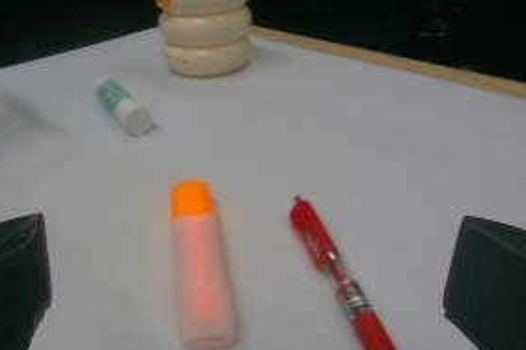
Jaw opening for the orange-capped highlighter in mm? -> roughly 27 mm
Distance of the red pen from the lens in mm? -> roughly 185 mm
